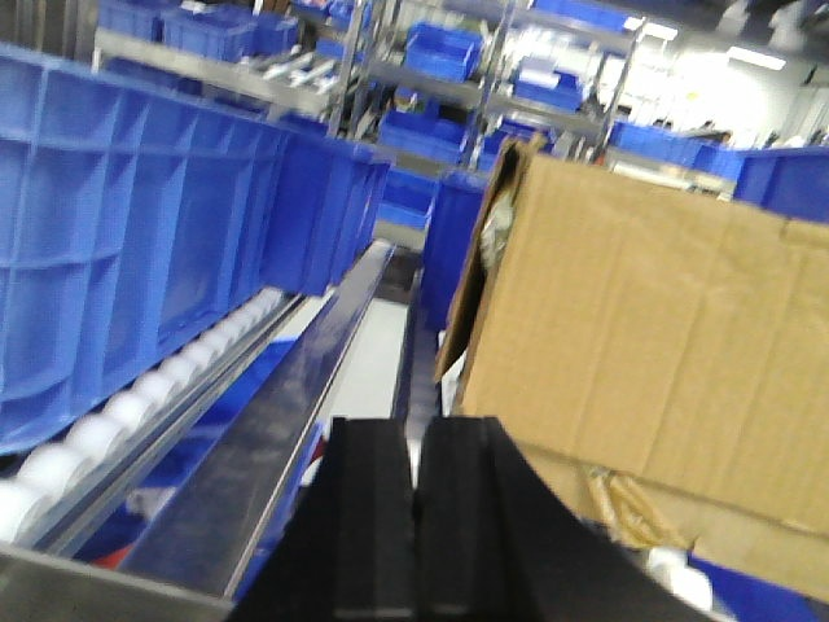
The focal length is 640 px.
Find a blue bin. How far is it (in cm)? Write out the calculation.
Position in the image: (459, 197)
Edge pixels: (426, 321), (465, 174)
Apparent size = sqrt((465 - 426)**2 + (321 - 174)**2) = 152 px
Actual size ~ 15.9 cm
Distance from the camera = focal length * actual size / apparent size = 640 * 15.9 / 152 = 66.9 cm
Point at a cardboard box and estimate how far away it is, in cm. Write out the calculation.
Position in the image: (645, 329)
Edge pixels: (633, 479), (709, 198)
Apparent size = sqrt((709 - 633)**2 + (479 - 198)**2) = 291 px
Actual size ~ 15.4 cm
Distance from the camera = focal length * actual size / apparent size = 640 * 15.4 / 291 = 33.9 cm
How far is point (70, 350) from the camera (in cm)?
29.2
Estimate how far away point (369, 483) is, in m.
0.09
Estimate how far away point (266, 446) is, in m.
0.31
